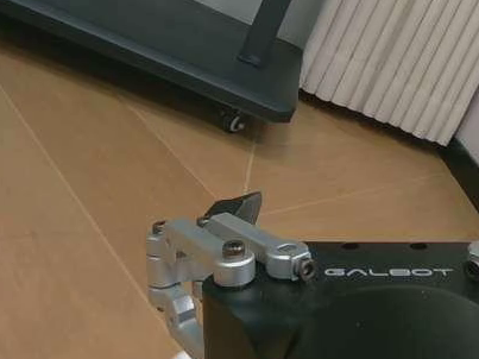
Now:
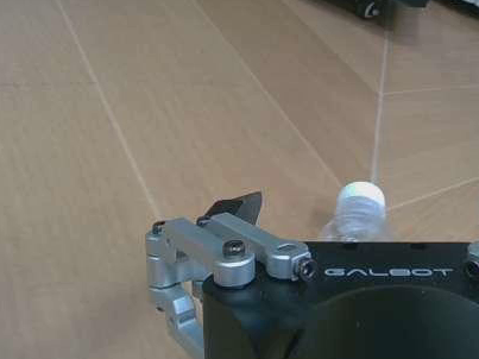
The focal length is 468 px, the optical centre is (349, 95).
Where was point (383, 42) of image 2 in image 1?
[248, 157]
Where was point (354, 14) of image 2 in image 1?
[219, 128]
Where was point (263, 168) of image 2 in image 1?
[79, 341]
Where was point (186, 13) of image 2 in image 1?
[11, 144]
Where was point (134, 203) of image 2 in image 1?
out of view
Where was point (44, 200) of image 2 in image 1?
out of view
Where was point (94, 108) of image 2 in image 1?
out of view
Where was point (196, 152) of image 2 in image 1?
out of view
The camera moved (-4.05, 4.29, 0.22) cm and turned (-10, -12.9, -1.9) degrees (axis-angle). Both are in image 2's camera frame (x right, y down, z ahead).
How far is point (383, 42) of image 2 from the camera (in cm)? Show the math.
In image 1: (248, 157)
Lens distortion: small
Without the rotation = (248, 157) rotated by (10, 12.9, 1.9) degrees = (355, 73)
Disparity in y = 73 - 42 = 31 px
Pixels from centre = 73 - 95 = -22 px
Depth = (focal length * move down - pixels from centre * move ahead) / disparity = (468 * 4.29 - (-22) * 0.22) / 31 = (2007.72 - (-4.84)) / 31 = 2012.56 / 31 = 64.9 cm
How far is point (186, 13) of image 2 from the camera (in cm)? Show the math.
In image 1: (11, 144)
Lens distortion: small
Without the rotation = (11, 144) rotated by (10, 12.9, 1.9) degrees = (151, 53)
Disparity in y = 53 - 13 = 40 px
Pixels from centre = 53 - 95 = -42 px
Depth = (focal length * move down - pixels from centre * move ahead) / disparity = (468 * 4.29 - (-42) * 0.22) / 40 = (2007.72 - (-9.24)) / 40 = 2016.96 / 40 = 50.4 cm
